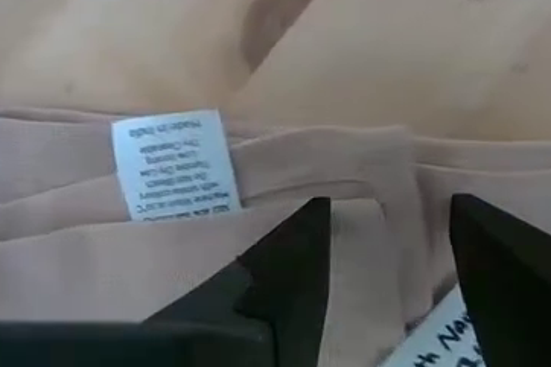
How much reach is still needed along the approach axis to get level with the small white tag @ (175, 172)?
0.011 m
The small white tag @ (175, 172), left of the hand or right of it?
left
